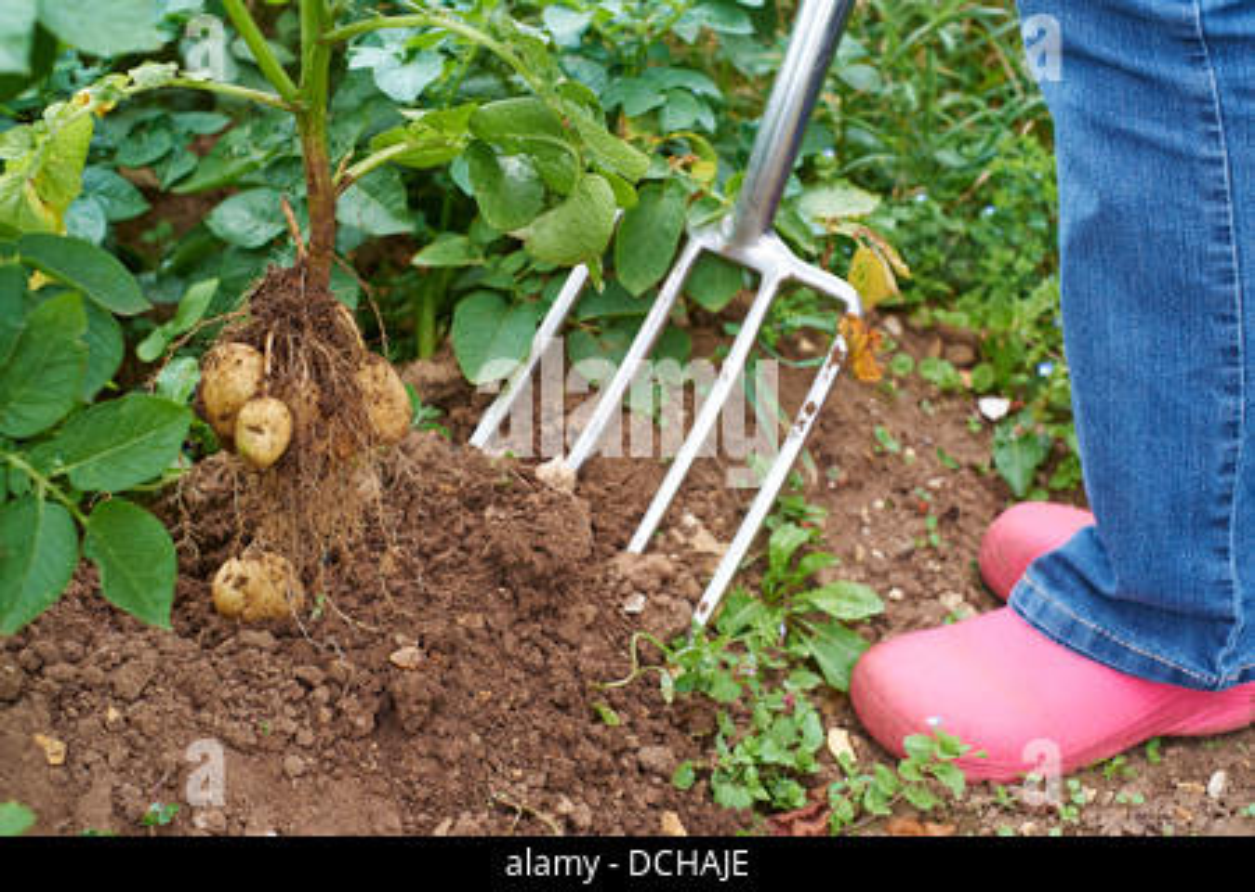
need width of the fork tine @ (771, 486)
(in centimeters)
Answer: 1.2 cm
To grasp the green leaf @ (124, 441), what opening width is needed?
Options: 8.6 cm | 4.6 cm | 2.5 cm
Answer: 4.6 cm
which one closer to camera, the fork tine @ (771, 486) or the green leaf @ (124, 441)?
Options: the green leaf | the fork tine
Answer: the green leaf
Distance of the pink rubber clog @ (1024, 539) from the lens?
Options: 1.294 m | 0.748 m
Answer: 1.294 m
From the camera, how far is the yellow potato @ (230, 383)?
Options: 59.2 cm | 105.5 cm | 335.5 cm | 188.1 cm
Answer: 105.5 cm
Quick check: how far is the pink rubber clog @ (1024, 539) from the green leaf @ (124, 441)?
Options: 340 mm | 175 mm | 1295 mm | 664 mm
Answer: 664 mm
